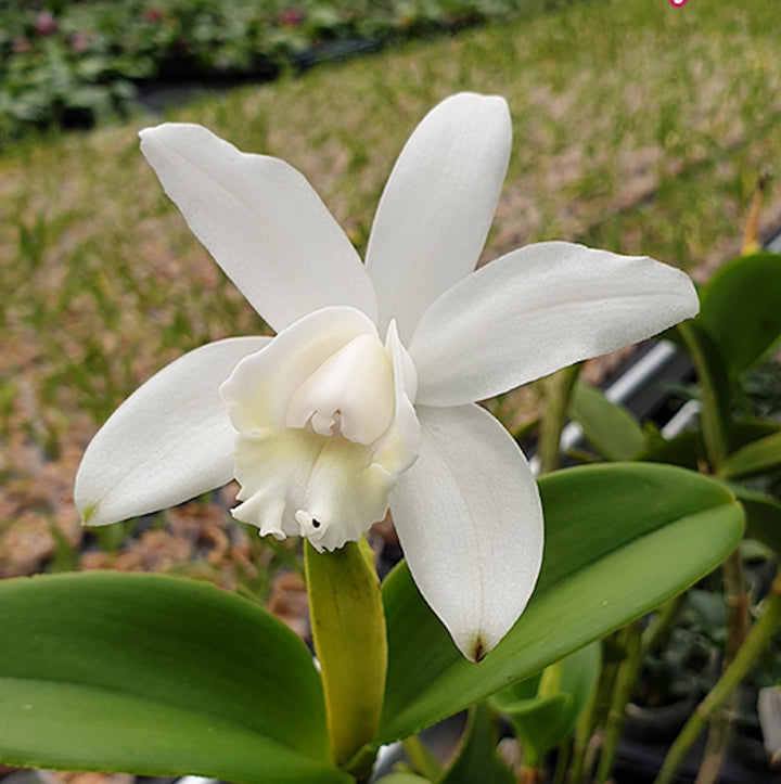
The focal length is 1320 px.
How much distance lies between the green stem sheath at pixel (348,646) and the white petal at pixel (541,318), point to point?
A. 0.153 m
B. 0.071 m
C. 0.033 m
B. 0.071 m
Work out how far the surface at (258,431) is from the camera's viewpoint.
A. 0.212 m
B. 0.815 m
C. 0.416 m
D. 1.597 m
A. 0.212 m
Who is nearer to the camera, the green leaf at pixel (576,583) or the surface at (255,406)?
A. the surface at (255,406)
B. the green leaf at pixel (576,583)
A. the surface at (255,406)
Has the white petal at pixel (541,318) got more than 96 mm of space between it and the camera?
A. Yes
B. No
A. Yes
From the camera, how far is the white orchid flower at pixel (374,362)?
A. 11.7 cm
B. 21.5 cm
B. 21.5 cm
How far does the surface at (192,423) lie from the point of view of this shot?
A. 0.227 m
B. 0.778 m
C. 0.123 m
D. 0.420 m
A. 0.227 m
